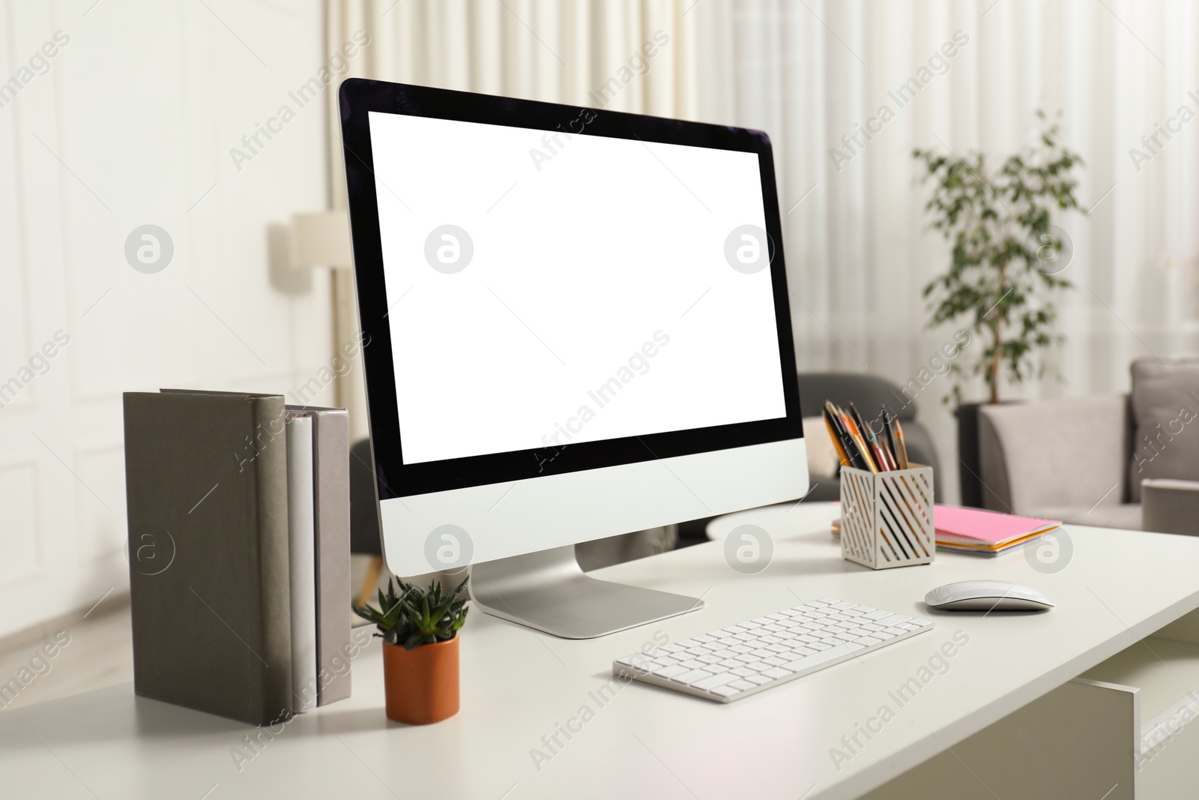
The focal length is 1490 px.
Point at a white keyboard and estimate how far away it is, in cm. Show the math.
Location: (770, 650)
Endpoints: (614, 674), (931, 621)
Span in pixels = √((931 - 614)² + (674 - 621)²) = 321 px
Physical span ≈ 25.0 cm
Distance from the camera = focal length · physical span / span in pixels = 1490 · 25.0 / 321 = 116.0 cm
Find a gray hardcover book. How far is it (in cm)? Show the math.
Location: (210, 551)
Endpoints: (198, 392), (225, 716)
Span in pixels = √((225 - 198)² + (716 - 392)²) = 325 px
Physical span ≈ 23.7 cm
Distance from the camera = focal length · physical span / span in pixels = 1490 · 23.7 / 325 = 108.7 cm
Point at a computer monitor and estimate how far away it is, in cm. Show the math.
Location: (565, 338)
Endpoints: (512, 98), (627, 626)
Span in pixels = √((627 - 512)² + (626 - 98)²) = 540 px
Physical span ≈ 47.3 cm
Distance from the camera = focal length · physical span / span in pixels = 1490 · 47.3 / 540 = 130.5 cm
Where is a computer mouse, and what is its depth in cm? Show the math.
Location: (987, 597)
Endpoints: (925, 595), (1053, 602)
Span in pixels = √((1053 - 925)² + (602 - 595)²) = 128 px
Physical span ≈ 10.9 cm
Distance from the camera = focal length · physical span / span in pixels = 1490 · 10.9 / 128 = 126.9 cm
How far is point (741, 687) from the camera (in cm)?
108.8
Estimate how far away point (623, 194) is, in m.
1.37
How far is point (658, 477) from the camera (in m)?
1.36
